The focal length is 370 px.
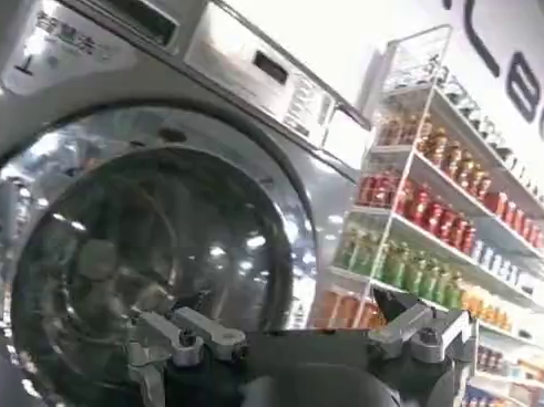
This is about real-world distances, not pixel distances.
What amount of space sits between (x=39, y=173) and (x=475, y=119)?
2095mm

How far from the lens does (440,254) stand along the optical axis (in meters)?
2.149

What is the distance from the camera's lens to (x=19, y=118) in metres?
0.431

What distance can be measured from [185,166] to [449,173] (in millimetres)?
1817

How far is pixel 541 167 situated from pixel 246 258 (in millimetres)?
3809

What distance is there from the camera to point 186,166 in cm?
58.4

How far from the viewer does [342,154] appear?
0.747 meters

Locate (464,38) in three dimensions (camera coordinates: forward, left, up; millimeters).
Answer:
(2454, -1305, 1119)

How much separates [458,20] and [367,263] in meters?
1.778

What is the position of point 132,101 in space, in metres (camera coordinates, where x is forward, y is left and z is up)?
(0.499, 0.188, 0.138)

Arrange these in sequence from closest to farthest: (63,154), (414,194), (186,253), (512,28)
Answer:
(63,154) < (186,253) < (414,194) < (512,28)

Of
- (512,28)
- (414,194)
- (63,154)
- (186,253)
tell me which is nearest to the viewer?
(63,154)

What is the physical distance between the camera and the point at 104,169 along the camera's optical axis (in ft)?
1.661

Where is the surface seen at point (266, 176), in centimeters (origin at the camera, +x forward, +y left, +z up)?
(64.0, 0.9, 4.7)

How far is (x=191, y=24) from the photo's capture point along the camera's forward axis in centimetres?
53.0

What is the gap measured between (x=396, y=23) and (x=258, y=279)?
1924 millimetres

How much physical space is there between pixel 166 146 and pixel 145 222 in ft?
0.438

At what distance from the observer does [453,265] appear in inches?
90.81

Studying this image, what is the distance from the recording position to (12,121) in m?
0.428

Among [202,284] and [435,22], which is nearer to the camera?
[202,284]

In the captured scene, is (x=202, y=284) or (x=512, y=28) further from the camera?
(x=512, y=28)

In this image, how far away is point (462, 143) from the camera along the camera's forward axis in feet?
6.736
